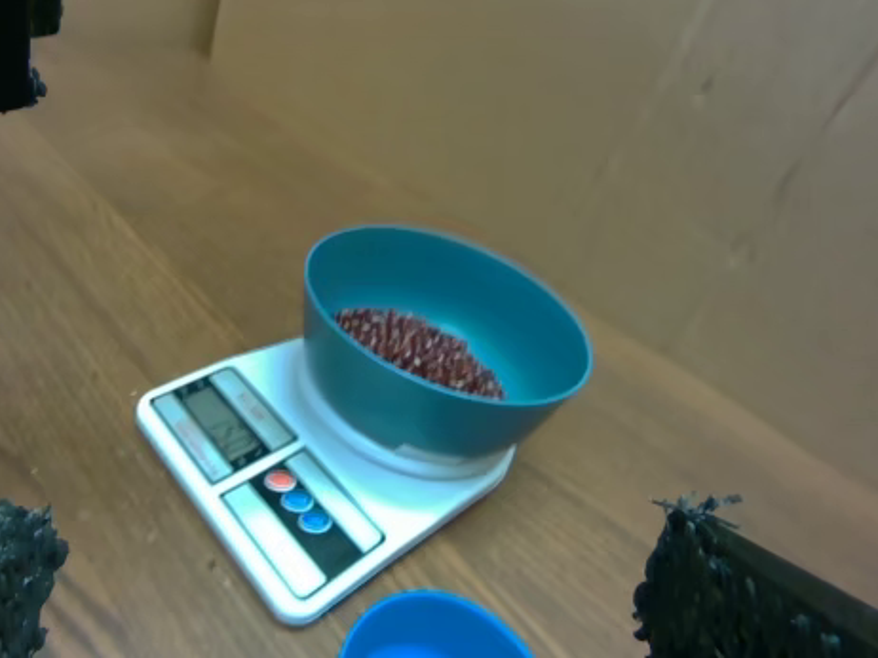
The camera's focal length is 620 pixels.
What's the approach-axis offset to the blue bowl at <379, 267> from the fingertips (cm)? Roughly is fine. Tell me briefly. -> The blue bowl at <379, 267>: 32 centimeters.
How far are the gripper fingertips from the white scale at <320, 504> (cm)? Roughly is fine. Tell me briefly. -> About 23 centimeters.
Could you tell me how far to the left or right the blue bowl at <379, 267> is from the fingers (cm)? Roughly is fine. Tell me briefly. -> 1 centimeter to the right, roughly.
